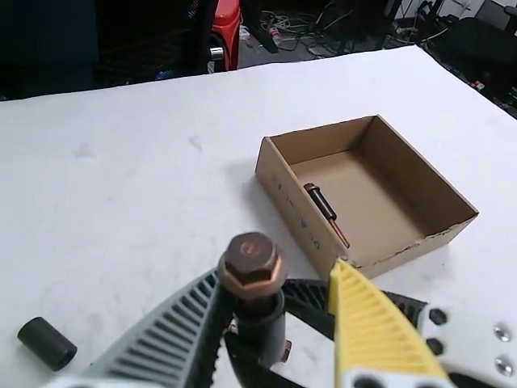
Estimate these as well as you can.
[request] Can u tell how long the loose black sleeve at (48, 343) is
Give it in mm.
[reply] 38 mm
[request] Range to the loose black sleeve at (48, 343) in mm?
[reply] 235 mm
